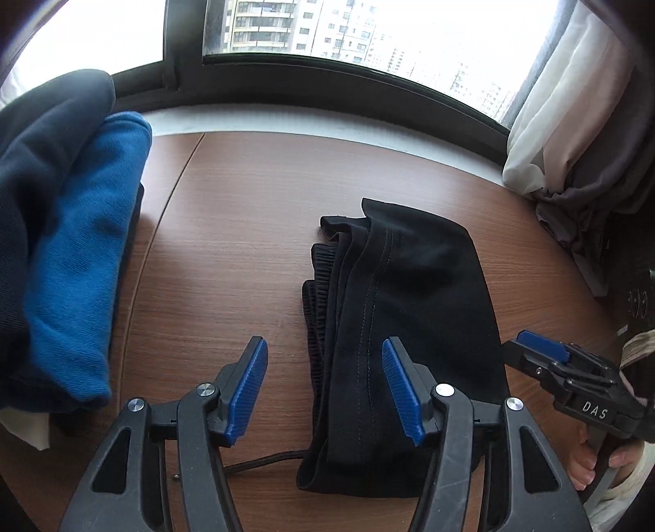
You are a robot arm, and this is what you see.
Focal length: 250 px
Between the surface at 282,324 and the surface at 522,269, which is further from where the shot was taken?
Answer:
the surface at 522,269
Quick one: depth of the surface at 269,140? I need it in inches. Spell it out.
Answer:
twelve inches
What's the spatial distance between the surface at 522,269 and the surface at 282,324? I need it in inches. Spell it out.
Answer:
thirteen inches
